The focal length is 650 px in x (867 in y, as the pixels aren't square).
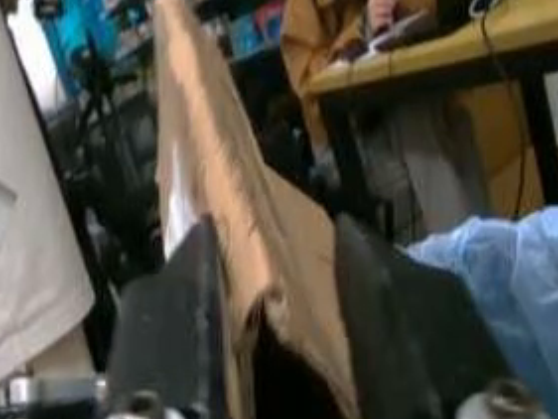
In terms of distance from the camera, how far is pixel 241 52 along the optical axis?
8.520 feet

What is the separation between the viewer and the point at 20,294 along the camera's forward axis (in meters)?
0.66

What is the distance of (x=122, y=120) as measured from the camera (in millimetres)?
3182

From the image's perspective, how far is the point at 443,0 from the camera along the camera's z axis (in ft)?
4.58

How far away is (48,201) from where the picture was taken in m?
0.69

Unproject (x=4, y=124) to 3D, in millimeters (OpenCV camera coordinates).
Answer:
(-294, -70, 668)

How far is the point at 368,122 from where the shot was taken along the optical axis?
1788 mm

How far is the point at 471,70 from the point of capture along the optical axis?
4.269 ft

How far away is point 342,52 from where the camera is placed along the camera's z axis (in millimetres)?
1727

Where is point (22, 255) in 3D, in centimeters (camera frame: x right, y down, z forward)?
(-27.5, 3.6, 66.6)

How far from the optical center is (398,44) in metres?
1.54

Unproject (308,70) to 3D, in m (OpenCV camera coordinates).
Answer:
(0.078, -0.294, 1.860)
